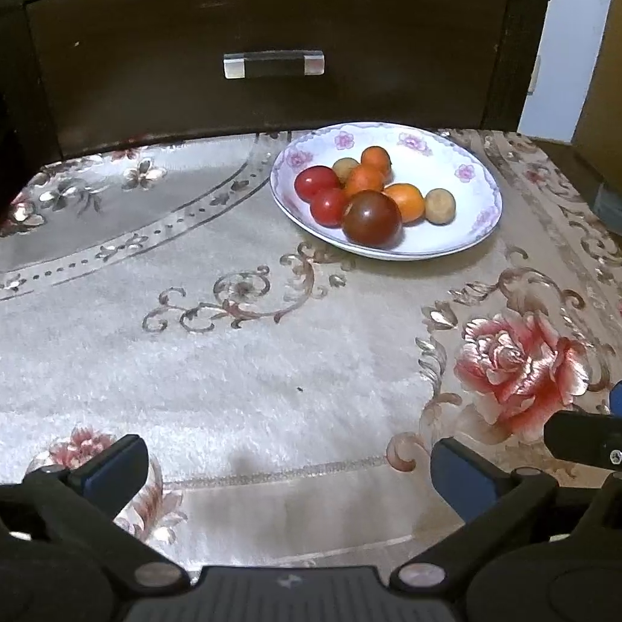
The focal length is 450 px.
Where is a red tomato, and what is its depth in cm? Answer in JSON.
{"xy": [313, 180], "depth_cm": 32.5}
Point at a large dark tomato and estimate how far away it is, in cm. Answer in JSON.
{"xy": [373, 218], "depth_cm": 28.7}
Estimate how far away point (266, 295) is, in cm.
29.9
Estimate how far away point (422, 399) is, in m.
0.25
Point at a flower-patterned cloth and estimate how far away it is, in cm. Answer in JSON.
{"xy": [289, 379], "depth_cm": 26.0}
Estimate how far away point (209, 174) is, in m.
0.38
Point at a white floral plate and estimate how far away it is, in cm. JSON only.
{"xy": [427, 161], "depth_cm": 36.6}
